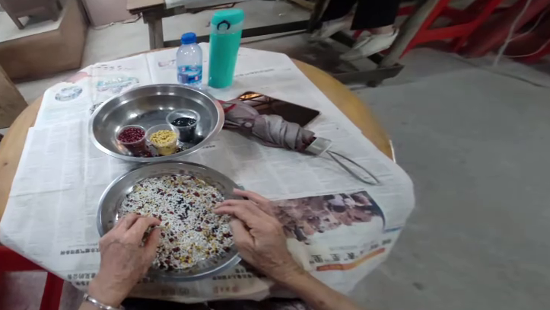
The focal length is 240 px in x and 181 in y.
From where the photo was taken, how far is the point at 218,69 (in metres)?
0.607

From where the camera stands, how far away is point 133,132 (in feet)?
1.408

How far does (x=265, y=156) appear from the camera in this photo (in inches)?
21.27

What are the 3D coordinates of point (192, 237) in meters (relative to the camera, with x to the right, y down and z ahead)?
(-0.111, 0.175, 0.393)

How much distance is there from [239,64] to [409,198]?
1.706 feet

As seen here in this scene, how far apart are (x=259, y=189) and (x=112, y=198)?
0.856 feet

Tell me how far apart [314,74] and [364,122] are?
200 millimetres

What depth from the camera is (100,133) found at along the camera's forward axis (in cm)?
44.1

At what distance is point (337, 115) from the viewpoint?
2.104ft

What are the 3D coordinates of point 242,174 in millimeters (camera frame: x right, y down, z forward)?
(-50, 50, 505)

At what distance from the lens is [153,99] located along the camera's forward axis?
0.502 metres

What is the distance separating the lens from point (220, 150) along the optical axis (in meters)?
0.524

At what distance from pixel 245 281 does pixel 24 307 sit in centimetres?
87.1

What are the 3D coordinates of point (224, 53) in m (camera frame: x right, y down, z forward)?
(-0.090, -0.293, 0.559)

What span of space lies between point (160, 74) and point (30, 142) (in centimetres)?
45.4

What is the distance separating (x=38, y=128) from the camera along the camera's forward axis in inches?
17.88

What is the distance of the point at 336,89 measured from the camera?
2.305ft

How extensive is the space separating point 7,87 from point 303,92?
4.713 feet
